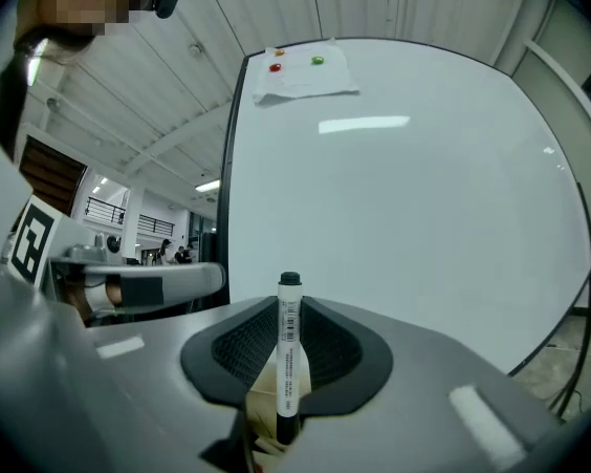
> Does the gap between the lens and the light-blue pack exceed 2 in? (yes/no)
no light-blue pack in this image
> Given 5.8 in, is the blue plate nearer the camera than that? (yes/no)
blue plate not visible
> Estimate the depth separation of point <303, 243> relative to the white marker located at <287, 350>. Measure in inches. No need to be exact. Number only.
3
